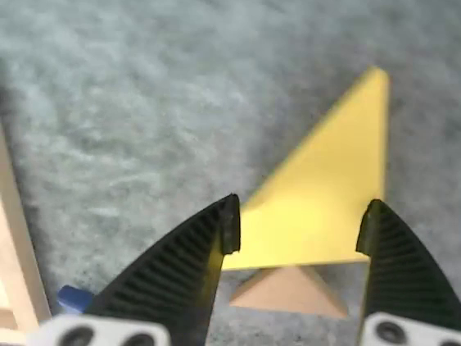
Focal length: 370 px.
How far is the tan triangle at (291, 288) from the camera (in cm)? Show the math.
True size ≈ 4.0 cm
Edges: (243, 283), (337, 293)
Apparent size = sqrt((337 - 243)^2 + (293 - 283)^2) = 95 px
Distance from the camera = focal length * true size / apparent size = 370 * 4.0 / 95 = 15.6 cm
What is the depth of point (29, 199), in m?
0.138
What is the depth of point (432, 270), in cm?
9.1
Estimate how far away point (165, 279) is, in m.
0.087
